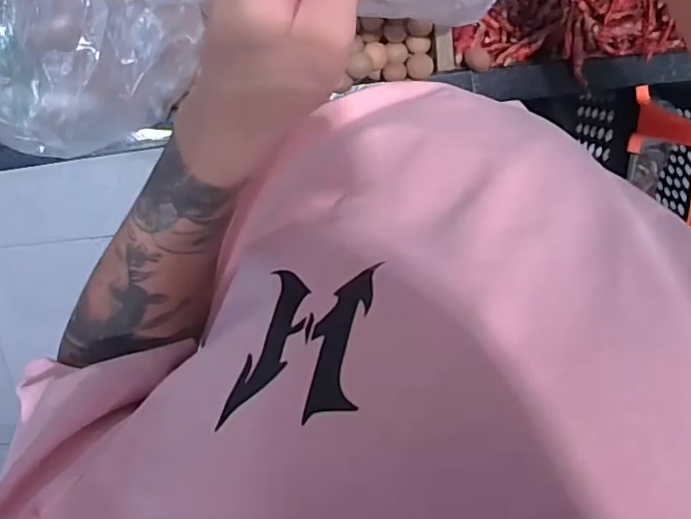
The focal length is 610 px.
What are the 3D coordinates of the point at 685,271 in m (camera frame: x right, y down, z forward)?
(0.147, 0.011, 0.237)

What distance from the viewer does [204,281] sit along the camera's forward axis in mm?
343

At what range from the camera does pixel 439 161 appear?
0.338 metres

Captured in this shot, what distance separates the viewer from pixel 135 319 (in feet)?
1.094

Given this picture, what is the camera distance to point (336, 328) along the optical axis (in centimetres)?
23.3

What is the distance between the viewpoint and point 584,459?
0.175 m

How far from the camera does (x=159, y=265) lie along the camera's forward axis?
12.31 inches

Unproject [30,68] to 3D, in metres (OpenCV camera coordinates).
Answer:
(-0.203, -0.114, 0.339)

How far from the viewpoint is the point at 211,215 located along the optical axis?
0.963ft

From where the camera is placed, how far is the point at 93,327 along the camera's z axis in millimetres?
339

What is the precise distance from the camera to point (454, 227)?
290mm
